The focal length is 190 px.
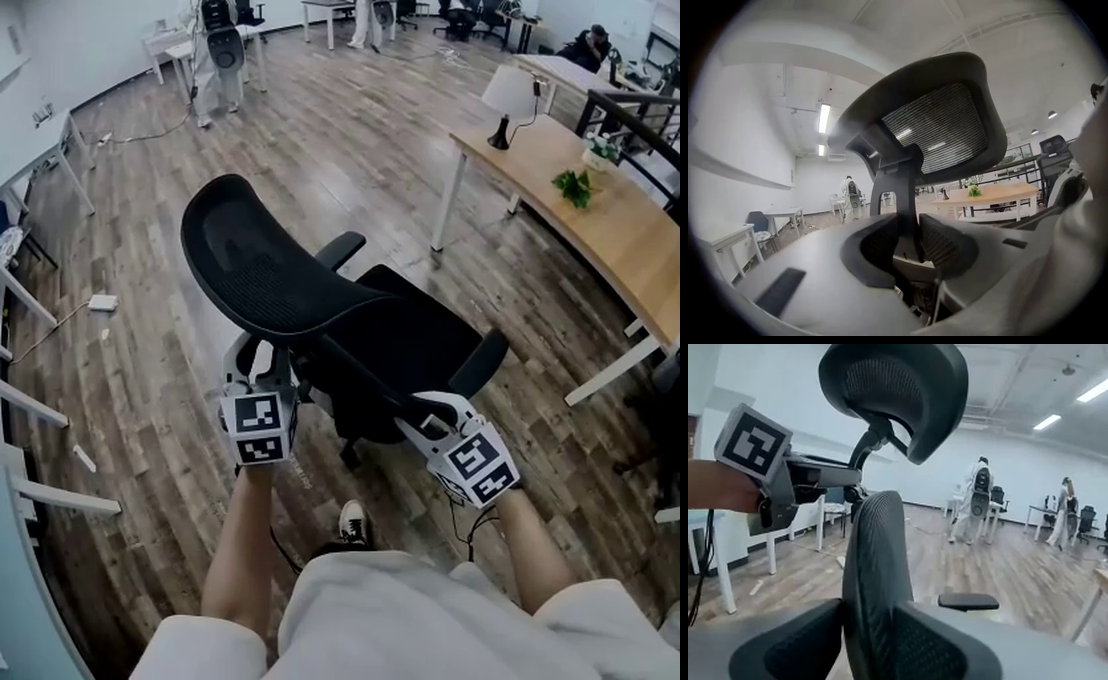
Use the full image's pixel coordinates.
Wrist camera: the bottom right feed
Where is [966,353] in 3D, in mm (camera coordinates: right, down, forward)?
(1250, -2663, 2528)

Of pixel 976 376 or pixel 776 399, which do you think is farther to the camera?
pixel 976 376

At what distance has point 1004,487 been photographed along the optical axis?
518.4cm

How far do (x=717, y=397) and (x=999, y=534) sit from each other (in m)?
5.01

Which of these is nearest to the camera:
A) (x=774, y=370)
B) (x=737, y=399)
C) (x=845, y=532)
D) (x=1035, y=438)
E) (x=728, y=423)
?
(x=728, y=423)

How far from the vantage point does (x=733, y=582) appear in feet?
3.70

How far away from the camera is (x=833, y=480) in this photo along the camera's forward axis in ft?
0.77

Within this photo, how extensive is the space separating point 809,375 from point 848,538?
2.25 metres

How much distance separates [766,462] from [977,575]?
7.736 ft

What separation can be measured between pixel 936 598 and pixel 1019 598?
0.91m

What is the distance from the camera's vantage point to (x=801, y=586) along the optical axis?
53.96 inches

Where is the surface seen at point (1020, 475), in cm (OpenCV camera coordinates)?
(359.8, -102.8, 496.5)

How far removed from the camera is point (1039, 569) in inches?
93.66

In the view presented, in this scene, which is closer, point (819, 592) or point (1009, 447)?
point (819, 592)

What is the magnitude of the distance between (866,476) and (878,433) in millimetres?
3919

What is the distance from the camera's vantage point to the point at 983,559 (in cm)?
256.7

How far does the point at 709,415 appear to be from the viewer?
870 millimetres

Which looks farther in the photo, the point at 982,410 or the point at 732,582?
the point at 982,410

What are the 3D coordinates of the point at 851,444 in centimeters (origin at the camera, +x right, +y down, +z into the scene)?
(-84.0, -125.5, 323.9)

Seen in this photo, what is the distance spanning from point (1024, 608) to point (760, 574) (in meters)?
2.46

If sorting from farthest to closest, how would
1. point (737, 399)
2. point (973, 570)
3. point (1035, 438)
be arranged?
point (1035, 438) → point (973, 570) → point (737, 399)

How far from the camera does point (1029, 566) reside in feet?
8.06

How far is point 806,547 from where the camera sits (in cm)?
209.3
